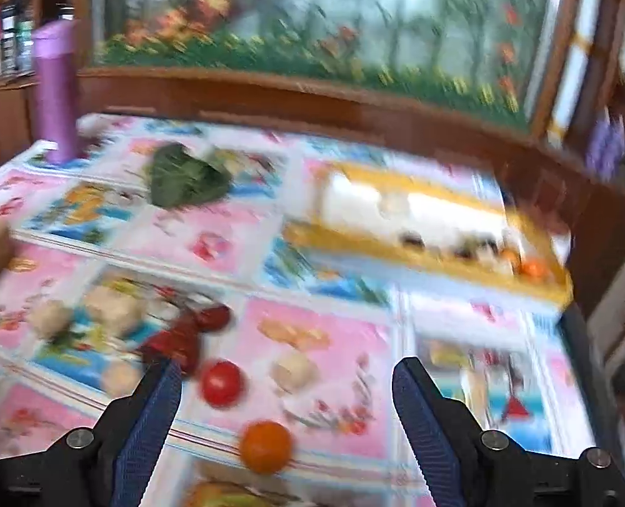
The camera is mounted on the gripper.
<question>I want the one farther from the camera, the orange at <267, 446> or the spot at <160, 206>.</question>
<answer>the spot at <160, 206></answer>
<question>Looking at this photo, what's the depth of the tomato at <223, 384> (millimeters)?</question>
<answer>226 millimeters</answer>
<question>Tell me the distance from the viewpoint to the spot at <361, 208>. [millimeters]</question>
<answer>483 millimeters</answer>
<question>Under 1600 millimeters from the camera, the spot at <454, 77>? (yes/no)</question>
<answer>yes</answer>
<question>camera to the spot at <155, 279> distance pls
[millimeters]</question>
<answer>322 millimeters</answer>
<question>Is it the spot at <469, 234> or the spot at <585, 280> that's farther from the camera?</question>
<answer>the spot at <585, 280></answer>
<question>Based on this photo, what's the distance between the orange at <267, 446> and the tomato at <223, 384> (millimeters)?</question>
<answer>51 millimeters</answer>
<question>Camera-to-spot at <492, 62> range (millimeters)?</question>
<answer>1162 millimeters</answer>
